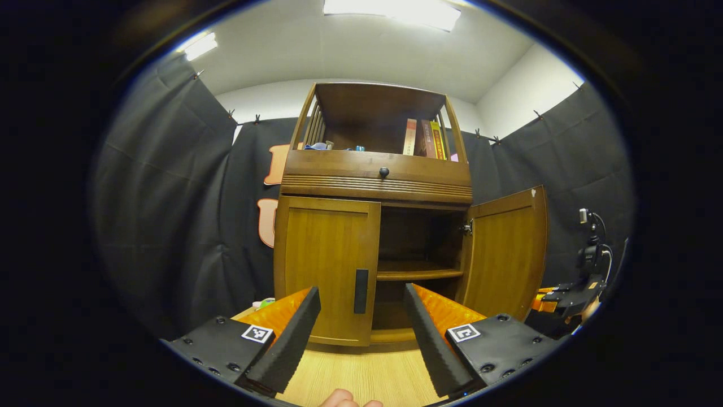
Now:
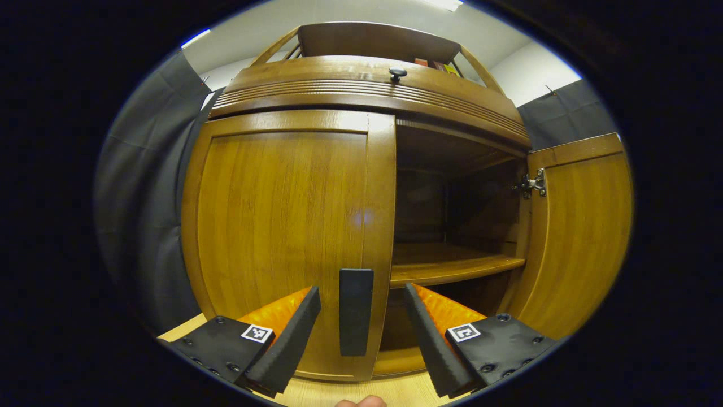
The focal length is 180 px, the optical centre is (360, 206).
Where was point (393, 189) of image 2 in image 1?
[378, 238]
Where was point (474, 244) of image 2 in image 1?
[442, 262]
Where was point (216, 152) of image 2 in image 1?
[294, 217]
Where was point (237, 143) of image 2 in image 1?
[306, 214]
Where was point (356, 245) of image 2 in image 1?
[362, 261]
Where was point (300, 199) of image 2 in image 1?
[339, 242]
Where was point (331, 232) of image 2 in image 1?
[352, 255]
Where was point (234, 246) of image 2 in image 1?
[306, 262]
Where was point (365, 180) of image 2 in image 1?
[366, 234]
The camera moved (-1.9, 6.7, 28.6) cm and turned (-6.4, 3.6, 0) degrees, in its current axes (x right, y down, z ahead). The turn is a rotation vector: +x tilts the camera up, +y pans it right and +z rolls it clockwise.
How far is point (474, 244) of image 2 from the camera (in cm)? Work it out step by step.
In image 1: (442, 262)
Lens distortion: too large to triangulate
Estimated depth: about 41.8 cm
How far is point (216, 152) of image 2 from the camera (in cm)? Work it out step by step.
In image 1: (294, 217)
Lens distortion: too large to triangulate
Estimated depth: about 18.3 cm
